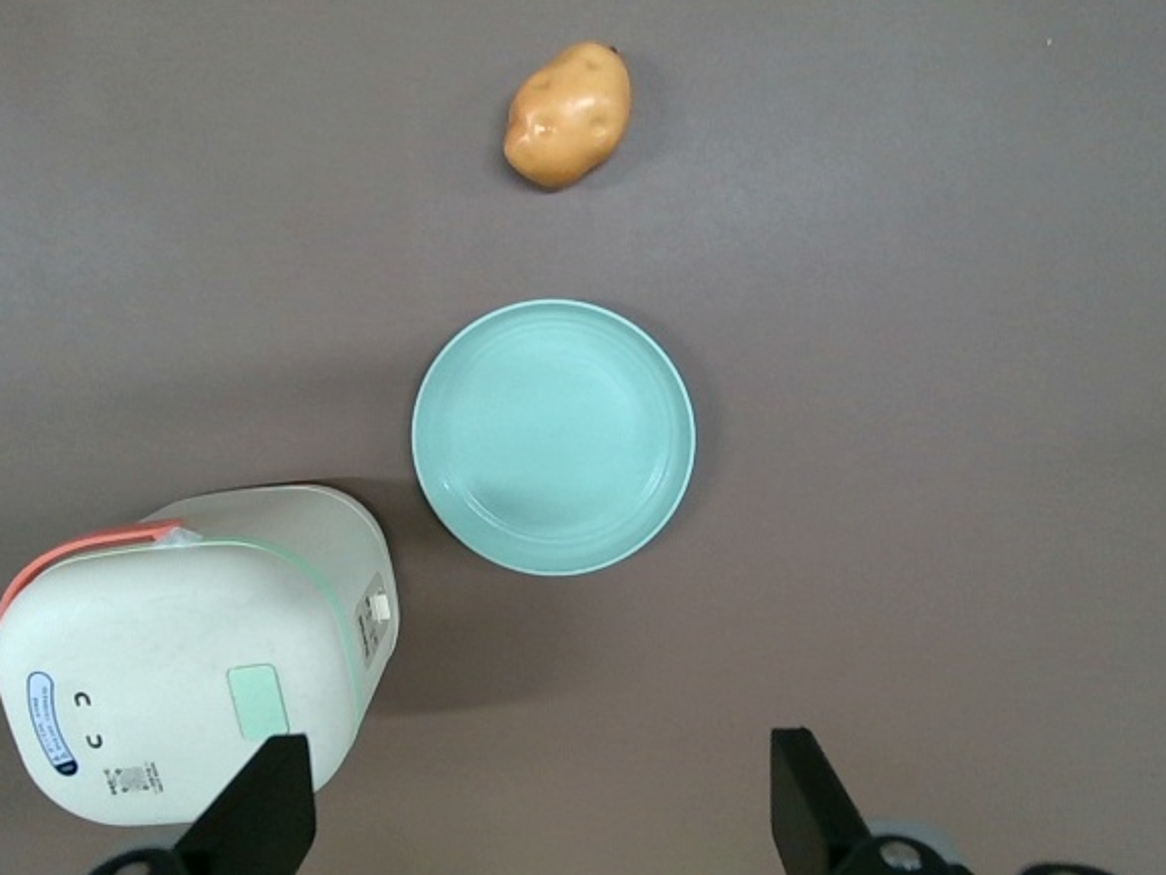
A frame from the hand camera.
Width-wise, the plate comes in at 201 millimeters.
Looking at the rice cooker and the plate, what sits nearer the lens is the rice cooker.
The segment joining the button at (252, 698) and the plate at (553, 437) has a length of 261 millimeters.
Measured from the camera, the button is 415 millimeters away.
